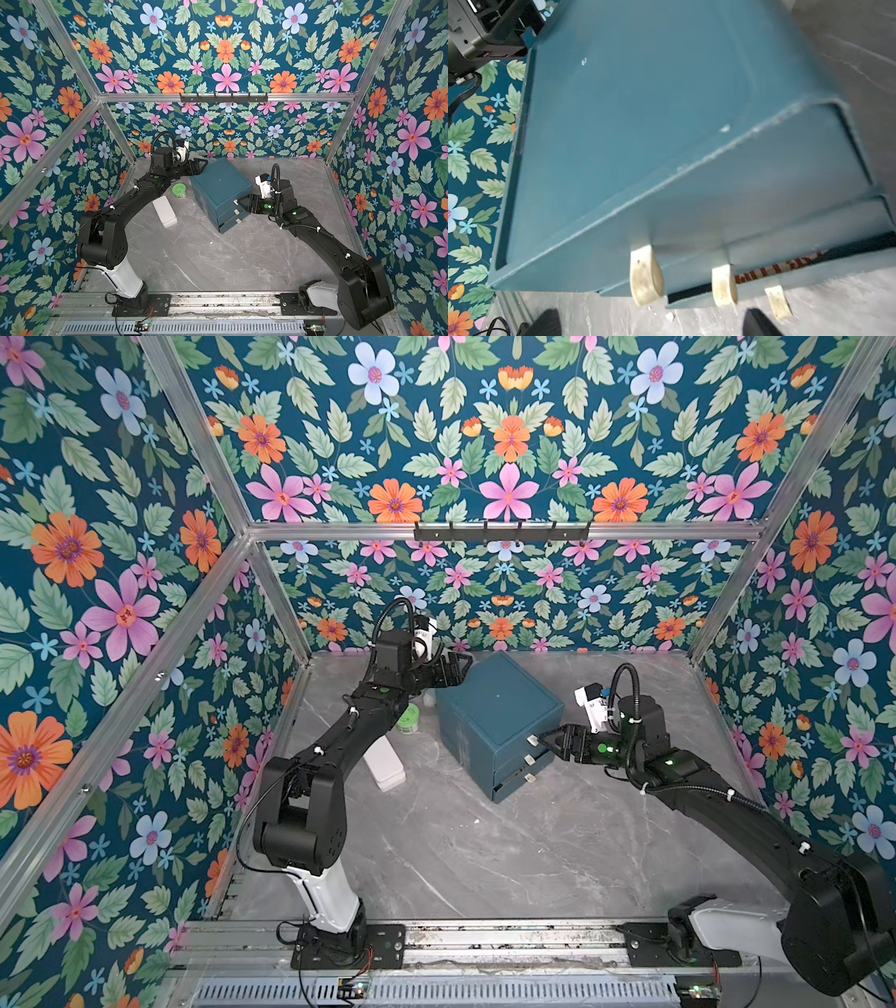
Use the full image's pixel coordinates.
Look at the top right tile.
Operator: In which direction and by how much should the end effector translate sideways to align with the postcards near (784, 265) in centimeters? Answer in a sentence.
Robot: Compared with the fingertips, the postcards near (784, 265) sits off to the side by 9.3 cm to the right.
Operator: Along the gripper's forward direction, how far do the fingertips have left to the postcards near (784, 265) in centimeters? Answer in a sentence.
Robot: Projected onto the approach axis, the distance from the fingertips to the postcards near (784, 265) comes to 6.9 cm.
